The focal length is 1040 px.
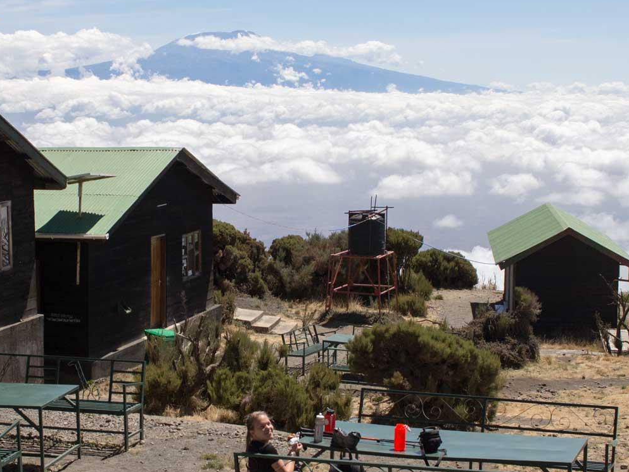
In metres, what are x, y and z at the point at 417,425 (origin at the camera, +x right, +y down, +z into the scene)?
(1.21, 2.25, 12.53)

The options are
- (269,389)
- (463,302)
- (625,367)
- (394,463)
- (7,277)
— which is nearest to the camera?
(394,463)

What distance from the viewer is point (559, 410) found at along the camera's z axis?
53.8ft

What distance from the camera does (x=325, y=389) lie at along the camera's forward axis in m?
15.0

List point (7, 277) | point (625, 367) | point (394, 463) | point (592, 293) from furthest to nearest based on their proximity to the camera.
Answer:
1. point (592, 293)
2. point (625, 367)
3. point (7, 277)
4. point (394, 463)

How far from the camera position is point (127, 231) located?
67.5 feet

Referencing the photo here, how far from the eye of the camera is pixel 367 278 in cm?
3283

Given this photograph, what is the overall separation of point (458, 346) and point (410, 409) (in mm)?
1301

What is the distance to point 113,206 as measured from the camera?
20.1 m

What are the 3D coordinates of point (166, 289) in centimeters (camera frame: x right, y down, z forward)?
(-325, 117, 2269)

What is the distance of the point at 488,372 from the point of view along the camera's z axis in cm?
1585

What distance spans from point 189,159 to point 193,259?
2570 mm

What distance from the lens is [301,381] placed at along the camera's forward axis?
15.9 metres

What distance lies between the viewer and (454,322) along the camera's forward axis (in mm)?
29859

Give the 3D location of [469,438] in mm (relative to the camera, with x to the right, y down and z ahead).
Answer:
(1337, 1759, 9214)

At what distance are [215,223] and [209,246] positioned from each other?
41.9 ft

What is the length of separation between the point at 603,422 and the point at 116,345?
9.55 m

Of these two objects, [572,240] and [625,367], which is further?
[572,240]

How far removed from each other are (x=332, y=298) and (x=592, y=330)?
26.7 feet

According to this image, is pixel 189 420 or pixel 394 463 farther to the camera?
pixel 189 420

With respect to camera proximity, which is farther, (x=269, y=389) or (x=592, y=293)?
(x=592, y=293)

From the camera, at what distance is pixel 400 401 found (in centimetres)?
1548

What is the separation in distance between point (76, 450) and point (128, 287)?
35.2 feet
